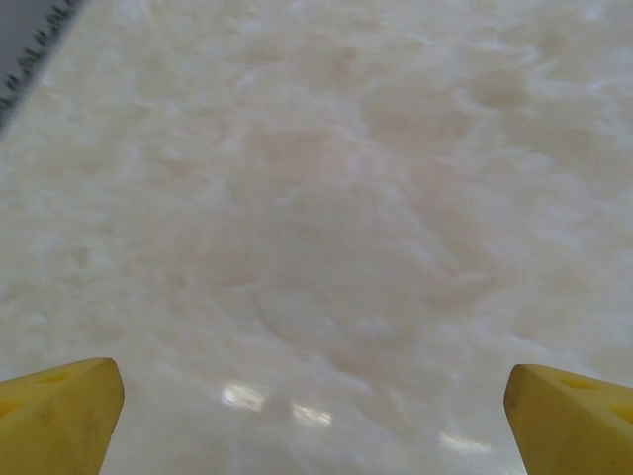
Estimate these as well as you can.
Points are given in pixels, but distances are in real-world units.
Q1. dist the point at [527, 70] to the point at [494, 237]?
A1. 131 mm

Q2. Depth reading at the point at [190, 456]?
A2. 195 mm

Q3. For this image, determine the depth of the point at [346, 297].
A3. 218 mm

